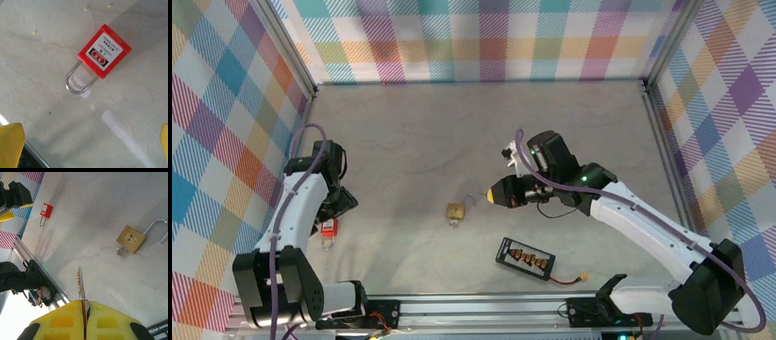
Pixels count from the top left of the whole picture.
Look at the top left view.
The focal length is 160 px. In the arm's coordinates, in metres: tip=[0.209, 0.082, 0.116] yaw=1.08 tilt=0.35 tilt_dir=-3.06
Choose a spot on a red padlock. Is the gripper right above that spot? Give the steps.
Red padlock: pixel (104, 51)
Going straight down, the gripper lands at: (107, 88)
Offset right in the image ≈ -0.002 m
Offset up in the image ≈ 0.044 m
Image right, in the arm's axes = (cos(yaw), sin(yaw)) = (cos(1.08), sin(1.08)) = (0.471, 0.882)
Image up, in the arm's axes = (-sin(yaw), cos(yaw)) = (-0.882, 0.471)
Move = offset right × image right + offset up × image up = -0.002 × (0.471, 0.882) + 0.044 × (-0.882, 0.471) = (-0.040, 0.019) m
Target = tip + move = (0.209, 0.082) + (-0.040, 0.019) = (0.169, 0.101) m
Distance to move = √((-0.040)² + 0.019²) = 0.044 m
Lined up (within 0.02 m)? 0.044 ≥ 0.02, so no
